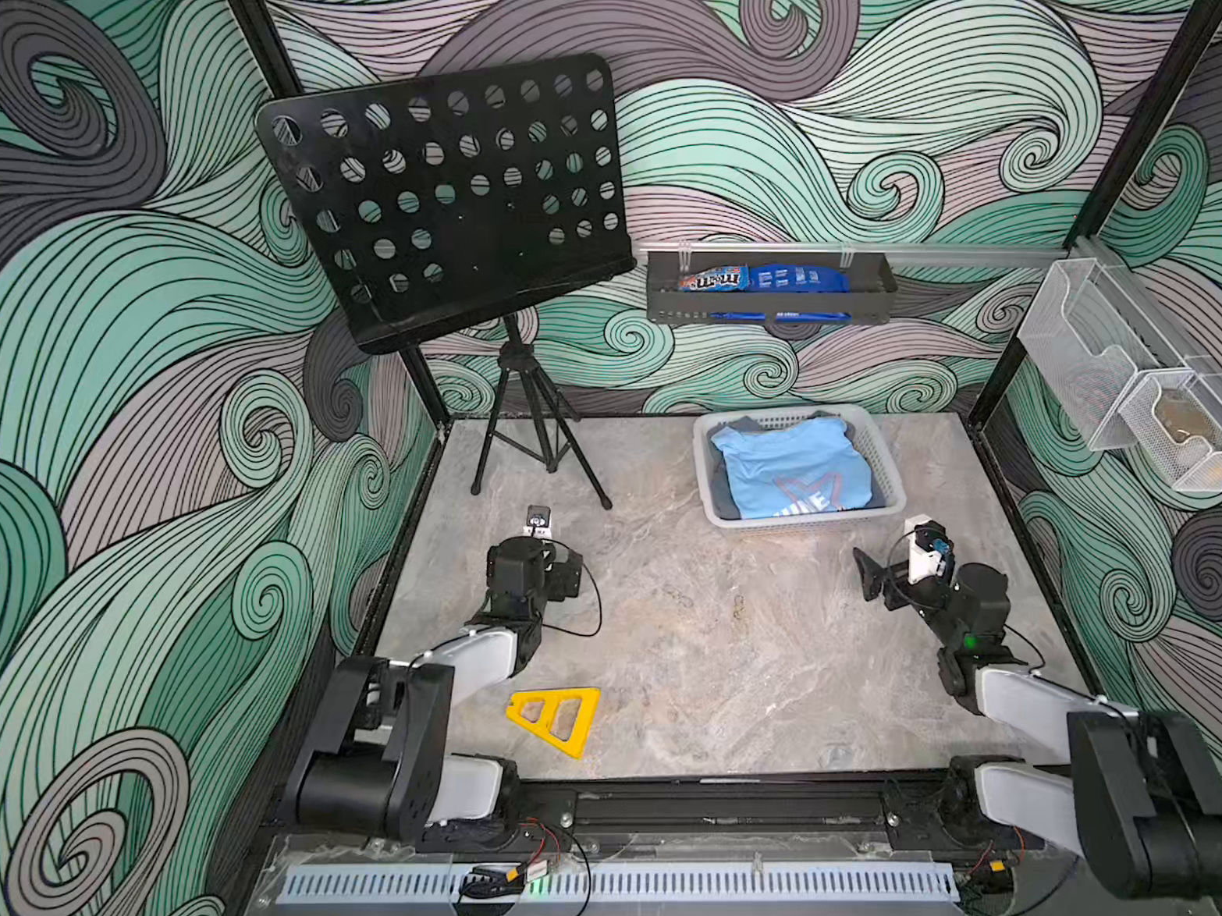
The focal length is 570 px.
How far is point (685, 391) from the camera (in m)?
1.230
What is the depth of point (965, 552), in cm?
102.0
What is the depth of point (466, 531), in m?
1.049
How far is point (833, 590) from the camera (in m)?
0.972
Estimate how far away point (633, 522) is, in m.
1.065
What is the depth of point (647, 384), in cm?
121.4
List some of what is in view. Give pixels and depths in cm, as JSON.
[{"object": "yellow triangular toy block", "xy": [559, 712], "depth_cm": 84.1}, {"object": "white plastic basket", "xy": [889, 495], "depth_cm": 100.8}]
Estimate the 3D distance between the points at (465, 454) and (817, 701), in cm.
81.7
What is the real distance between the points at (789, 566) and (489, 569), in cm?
50.0
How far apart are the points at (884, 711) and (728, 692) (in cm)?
23.3
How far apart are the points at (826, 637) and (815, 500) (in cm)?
23.0
